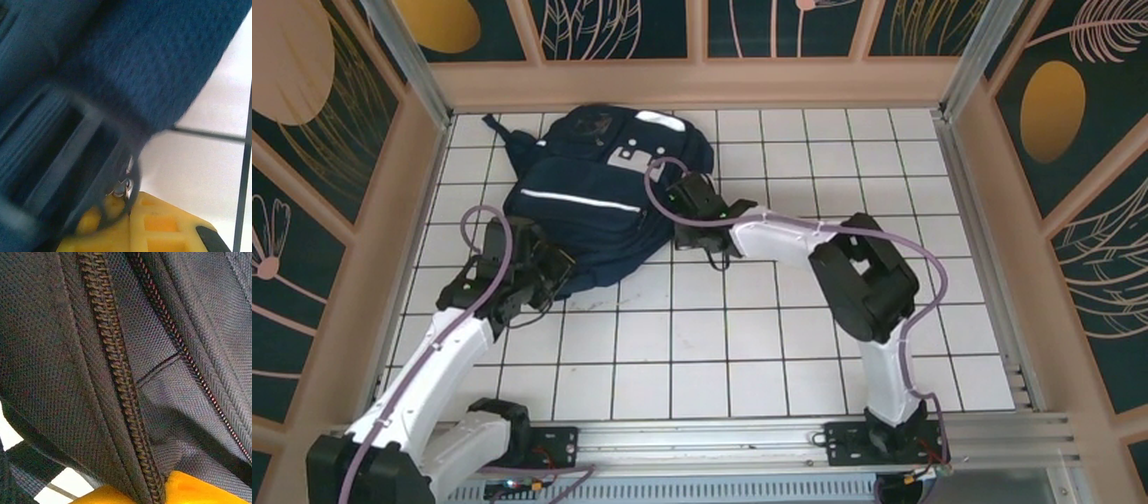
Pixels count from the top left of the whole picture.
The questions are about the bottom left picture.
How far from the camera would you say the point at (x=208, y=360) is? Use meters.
0.085m
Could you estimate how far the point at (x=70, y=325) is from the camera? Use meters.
0.066m
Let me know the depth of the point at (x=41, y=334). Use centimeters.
7.0cm
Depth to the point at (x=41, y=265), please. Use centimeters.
6.6cm
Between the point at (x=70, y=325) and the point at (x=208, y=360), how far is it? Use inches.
1.6in
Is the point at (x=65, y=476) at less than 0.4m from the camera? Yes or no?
Yes
